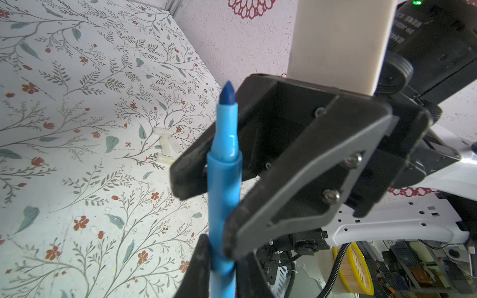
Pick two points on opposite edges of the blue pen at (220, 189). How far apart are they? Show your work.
True size ≈ 1.4 cm
Edges: (207, 189), (240, 189)
Size in the image = 240 − 207 = 33 px
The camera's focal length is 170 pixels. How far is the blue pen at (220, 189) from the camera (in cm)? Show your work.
Depth = focal length × true size / size in the image = 170 × 1.4 / 33 = 7.2 cm
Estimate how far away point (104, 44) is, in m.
0.349
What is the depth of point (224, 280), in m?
0.082
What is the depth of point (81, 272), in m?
0.197
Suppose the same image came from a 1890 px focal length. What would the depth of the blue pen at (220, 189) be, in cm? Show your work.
Depth = focal length × true size / size in the image = 1890 × 1.4 / 33 = 80.2 cm
